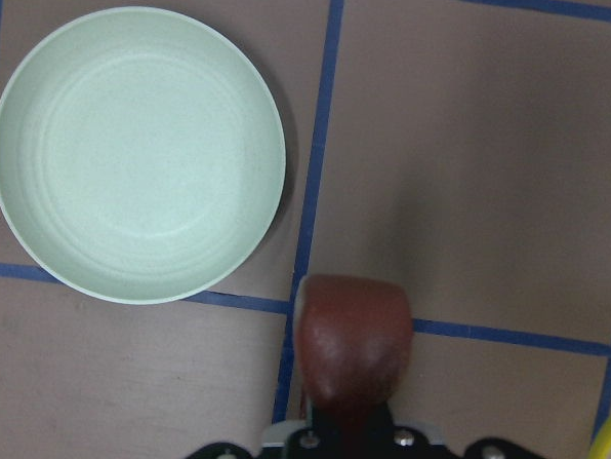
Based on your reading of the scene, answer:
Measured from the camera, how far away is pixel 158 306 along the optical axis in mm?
355

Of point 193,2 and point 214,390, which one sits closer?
point 193,2

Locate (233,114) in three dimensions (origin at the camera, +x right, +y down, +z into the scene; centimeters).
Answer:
(-5.1, -8.2, 33.7)

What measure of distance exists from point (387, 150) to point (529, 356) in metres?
0.19

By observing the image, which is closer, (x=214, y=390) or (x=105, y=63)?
(x=105, y=63)

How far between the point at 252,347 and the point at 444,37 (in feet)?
0.87

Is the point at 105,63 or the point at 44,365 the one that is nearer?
the point at 105,63

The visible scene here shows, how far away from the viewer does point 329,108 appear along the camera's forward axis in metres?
0.34

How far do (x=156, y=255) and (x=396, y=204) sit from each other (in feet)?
0.59

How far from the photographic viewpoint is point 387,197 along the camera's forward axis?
1.136ft

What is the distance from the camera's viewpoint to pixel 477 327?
0.35 meters

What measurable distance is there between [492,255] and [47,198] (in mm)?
326

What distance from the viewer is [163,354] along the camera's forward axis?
1.174ft

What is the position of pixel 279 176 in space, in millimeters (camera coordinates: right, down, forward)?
(-18, -37, 332)

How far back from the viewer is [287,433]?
0.406ft

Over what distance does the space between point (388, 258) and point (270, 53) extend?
0.17 meters

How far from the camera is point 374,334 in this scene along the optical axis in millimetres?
128

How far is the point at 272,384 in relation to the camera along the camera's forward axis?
359 millimetres

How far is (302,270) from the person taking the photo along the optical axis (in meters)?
0.35

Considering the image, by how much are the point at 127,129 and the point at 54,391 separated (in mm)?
206

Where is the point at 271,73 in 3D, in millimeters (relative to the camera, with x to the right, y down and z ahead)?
(-25, -112, 340)
